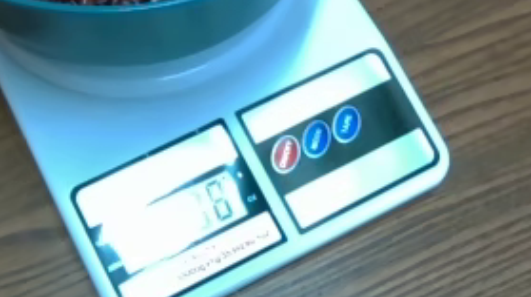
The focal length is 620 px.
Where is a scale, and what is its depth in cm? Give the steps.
Location: (229, 153)
Endpoints: (44, 180), (365, 14)
Size in pixels = sqrt((365 - 44)^2 + (180 - 14)^2) = 361 px
Actual size: about 15.1 cm
Depth = focal length * actual size / size in pixels = 620 * 15.1 / 361 = 25.9 cm
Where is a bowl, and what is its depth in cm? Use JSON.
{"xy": [136, 35], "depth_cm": 18.8}
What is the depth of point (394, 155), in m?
0.251
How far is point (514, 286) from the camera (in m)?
0.254
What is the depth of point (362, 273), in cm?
25.4
